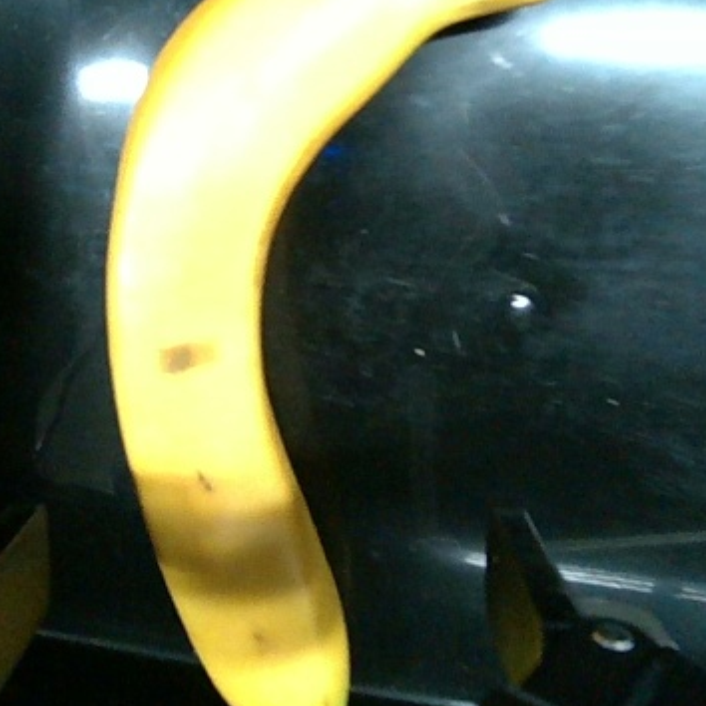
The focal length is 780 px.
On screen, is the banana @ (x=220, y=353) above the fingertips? yes
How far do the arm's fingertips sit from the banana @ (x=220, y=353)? 47 millimeters
